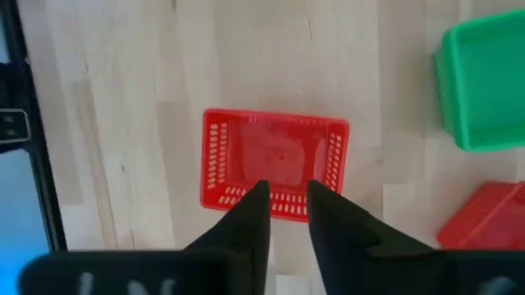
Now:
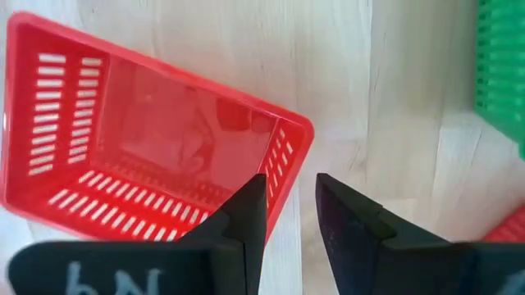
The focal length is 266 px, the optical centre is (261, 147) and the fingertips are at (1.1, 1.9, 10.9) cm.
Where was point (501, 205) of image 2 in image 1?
[468, 187]
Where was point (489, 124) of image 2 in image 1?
[452, 136]
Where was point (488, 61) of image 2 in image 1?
[443, 98]
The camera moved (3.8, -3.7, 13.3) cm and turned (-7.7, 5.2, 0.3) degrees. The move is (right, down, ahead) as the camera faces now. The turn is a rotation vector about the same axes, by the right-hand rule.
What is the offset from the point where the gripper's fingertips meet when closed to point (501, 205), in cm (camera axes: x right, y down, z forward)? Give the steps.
In image 1: (468, 187)
Lens distortion: small
Without the rotation = (468, 187) rotated by (7.7, -5.2, -0.3) degrees = (430, 149)
Disparity in x = 430 - 501 = -71 px
Pixels from centre = 430 - 261 = 169 px
Depth = (focal length × move right - pixels from centre × move ahead) / disparity = (266 × 3.8 - 169 × 13.3) / (-71) = (1010.8 - 2247.7) / (-71) = -1236.9 / (-71) = 17.4 cm
Right of the camera ≈ 15.9 cm
Down from the camera ≈ 3.9 cm
Offset = (right, down, depth) - fingertips = (15.9, 3.9, 17.4) - (1.1, 1.9, 10.9) = (14.8, 2.0, 6.5) cm
Would closing now pinch that exact spot? no
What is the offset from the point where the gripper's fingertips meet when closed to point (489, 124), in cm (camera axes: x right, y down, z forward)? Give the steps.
In image 1: (452, 136)
Lens distortion: small
Without the rotation = (452, 136) rotated by (7.7, -5.2, -0.3) degrees = (420, 101)
Disparity in x = 420 - 489 = -69 px
Pixels from centre = 420 - 261 = 159 px
Depth = (focal length × move right - pixels from centre × move ahead) / disparity = (266 × 3.8 - 159 × 13.3) / (-69) = (1010.8 - 2114.7) / (-69) = -1103.9 / (-69) = 16.0 cm
Right of the camera ≈ 13.9 cm
Down from the camera ≈ -1.4 cm
Offset = (right, down, depth) - fingertips = (13.9, -1.4, 16.0) - (1.1, 1.9, 10.9) = (12.8, -3.3, 5.1) cm
Would closing now pinch that exact spot? no
